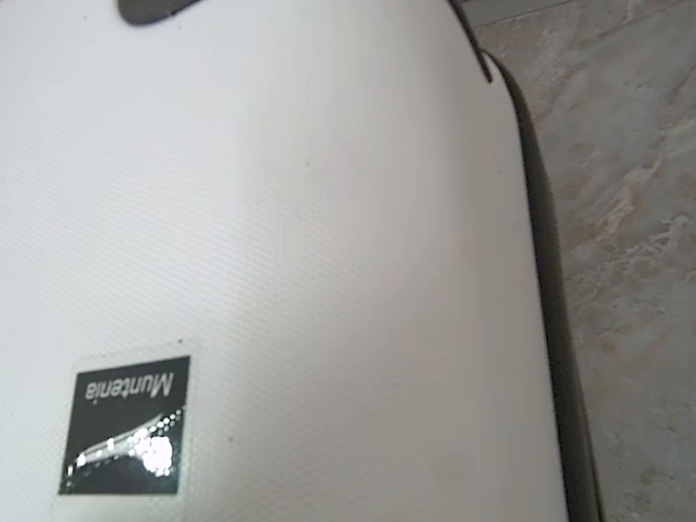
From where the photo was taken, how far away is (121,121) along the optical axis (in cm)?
13.8

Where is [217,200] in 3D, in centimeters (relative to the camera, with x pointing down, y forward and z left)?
(-1.0, 11.4, 2.5)

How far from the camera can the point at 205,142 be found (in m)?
0.12

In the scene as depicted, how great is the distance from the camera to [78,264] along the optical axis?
0.13 metres

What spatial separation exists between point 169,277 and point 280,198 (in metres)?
0.03

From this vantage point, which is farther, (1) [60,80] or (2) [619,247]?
(2) [619,247]

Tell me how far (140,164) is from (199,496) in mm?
70

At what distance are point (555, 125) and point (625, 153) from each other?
0.121 feet

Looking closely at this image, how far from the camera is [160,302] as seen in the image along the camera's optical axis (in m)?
0.11

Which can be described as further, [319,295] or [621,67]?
[621,67]

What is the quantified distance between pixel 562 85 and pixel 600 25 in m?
0.04

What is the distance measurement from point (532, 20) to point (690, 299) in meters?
0.17

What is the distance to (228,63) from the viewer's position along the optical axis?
128mm

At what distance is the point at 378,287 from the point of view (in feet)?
0.33

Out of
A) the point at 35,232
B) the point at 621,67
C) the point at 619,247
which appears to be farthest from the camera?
the point at 621,67

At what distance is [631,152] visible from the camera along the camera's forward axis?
311 millimetres

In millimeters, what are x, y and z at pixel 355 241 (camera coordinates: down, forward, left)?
(-2, 104, 0)

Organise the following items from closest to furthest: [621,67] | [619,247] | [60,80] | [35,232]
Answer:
[35,232] < [60,80] < [619,247] < [621,67]

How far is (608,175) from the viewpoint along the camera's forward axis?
1.022 feet

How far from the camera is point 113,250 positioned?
0.401 feet

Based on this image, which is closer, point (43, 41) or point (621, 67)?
point (43, 41)

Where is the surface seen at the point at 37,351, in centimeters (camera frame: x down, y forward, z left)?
(1.8, 12.2, 6.6)
